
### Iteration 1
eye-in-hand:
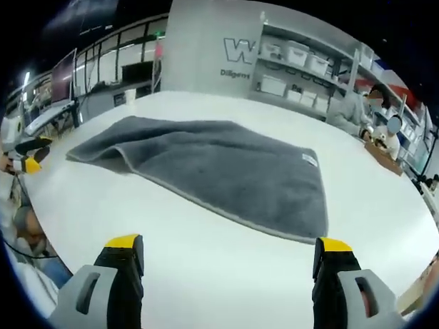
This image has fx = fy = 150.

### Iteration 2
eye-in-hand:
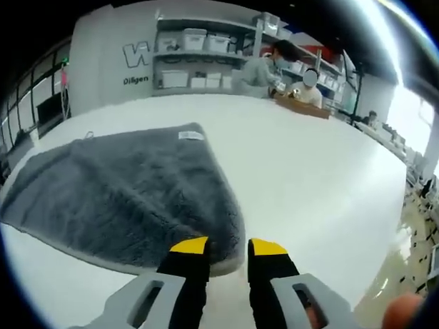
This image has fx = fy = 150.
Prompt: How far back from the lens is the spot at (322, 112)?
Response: 0.79 meters

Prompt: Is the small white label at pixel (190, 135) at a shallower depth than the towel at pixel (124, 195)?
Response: no

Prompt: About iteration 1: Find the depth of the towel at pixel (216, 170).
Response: 0.29 meters

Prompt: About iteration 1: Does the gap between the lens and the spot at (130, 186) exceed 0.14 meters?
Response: yes

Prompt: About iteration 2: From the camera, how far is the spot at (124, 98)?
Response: 2.05 meters

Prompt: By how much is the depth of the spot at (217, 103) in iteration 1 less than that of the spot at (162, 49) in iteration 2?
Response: 0.71 meters

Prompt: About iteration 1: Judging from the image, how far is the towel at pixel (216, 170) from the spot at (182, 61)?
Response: 2.73 meters

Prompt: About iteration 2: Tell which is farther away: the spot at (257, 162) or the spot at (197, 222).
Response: the spot at (257, 162)

